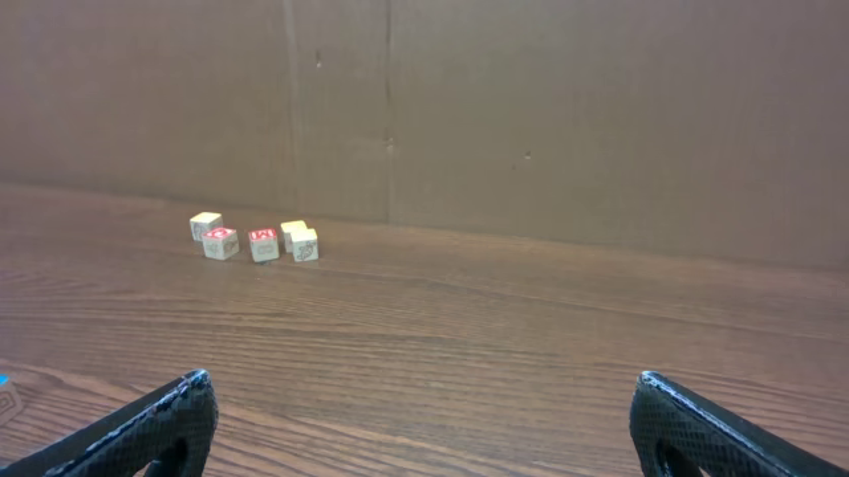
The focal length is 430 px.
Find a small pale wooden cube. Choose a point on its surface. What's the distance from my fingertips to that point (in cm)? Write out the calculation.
Where the fingertips would meet: pixel (419, 394), depth ~ 9.5 cm
Small pale wooden cube: pixel (222, 237), depth ~ 52.8 cm
Ahead = object depth - fingertip depth = 52.8 - 9.5 = 43.3 cm
Right of the fingertips ~ -24.4 cm
Down from the fingertips ~ -3.4 cm
Straight-line distance = sqrt(ahead**2 + right**2 + down**2) = sqrt(43.3**2 + (-24.4)**2 + (-3.4)**2) = 49.8 cm
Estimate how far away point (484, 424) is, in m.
0.320
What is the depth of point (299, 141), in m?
0.634
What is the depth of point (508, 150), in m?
0.577
